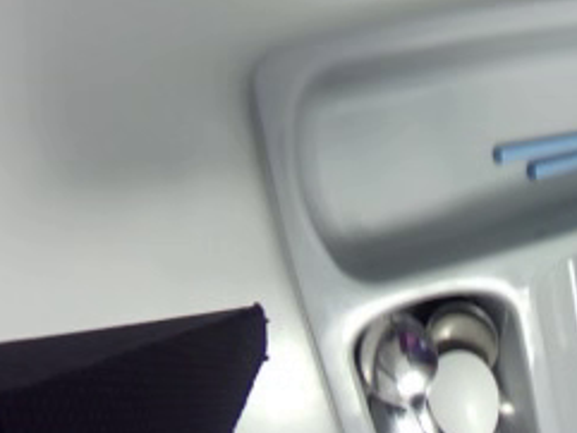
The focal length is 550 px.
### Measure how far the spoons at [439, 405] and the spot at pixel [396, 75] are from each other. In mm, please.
128

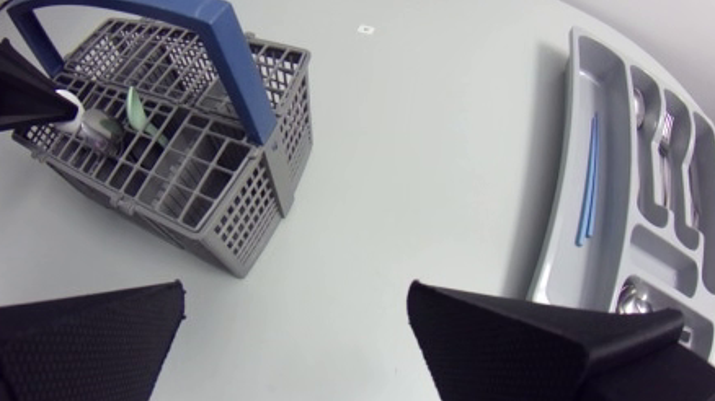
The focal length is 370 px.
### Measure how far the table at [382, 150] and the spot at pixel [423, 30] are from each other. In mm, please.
197

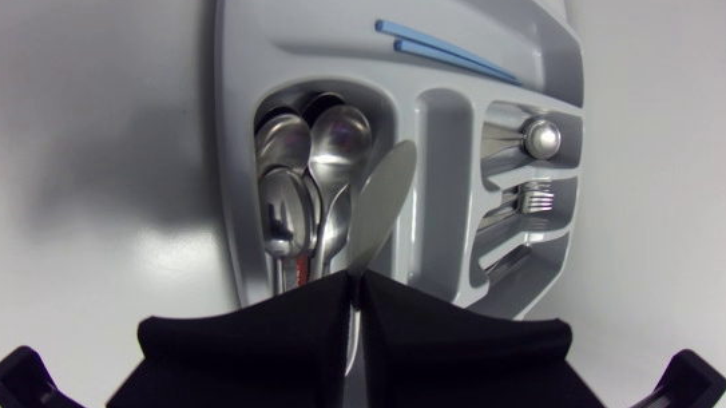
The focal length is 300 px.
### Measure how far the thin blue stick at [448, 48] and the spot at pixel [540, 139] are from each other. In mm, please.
165

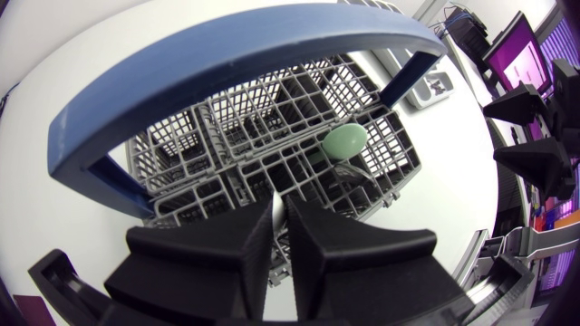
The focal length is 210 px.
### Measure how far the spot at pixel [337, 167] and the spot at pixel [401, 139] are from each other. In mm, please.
83

